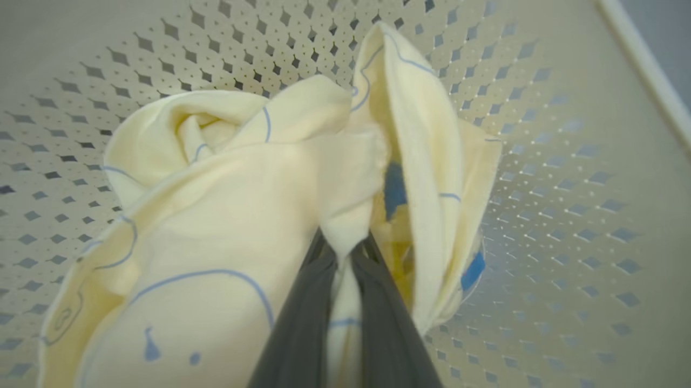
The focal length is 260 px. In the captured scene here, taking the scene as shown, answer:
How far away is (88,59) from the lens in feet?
0.372

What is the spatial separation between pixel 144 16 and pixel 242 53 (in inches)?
1.77

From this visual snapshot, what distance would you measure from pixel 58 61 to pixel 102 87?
0.020 meters

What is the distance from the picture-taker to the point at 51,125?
4.91 inches

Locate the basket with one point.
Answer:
(567, 161)

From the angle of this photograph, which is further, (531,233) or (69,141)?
(531,233)

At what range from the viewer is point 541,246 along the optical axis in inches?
8.62

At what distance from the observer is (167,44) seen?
12.5cm

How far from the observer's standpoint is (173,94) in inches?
5.97

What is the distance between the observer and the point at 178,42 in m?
0.125

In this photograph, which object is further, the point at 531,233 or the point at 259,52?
the point at 531,233

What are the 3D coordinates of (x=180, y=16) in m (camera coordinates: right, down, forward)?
(-0.075, -0.087, 0.115)

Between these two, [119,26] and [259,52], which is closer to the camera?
[119,26]

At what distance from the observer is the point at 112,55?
0.385 feet

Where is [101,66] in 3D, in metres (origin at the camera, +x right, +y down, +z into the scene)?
(-0.116, -0.067, 0.119)

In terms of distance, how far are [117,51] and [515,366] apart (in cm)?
33.2

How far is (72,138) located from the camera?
13.3 centimetres
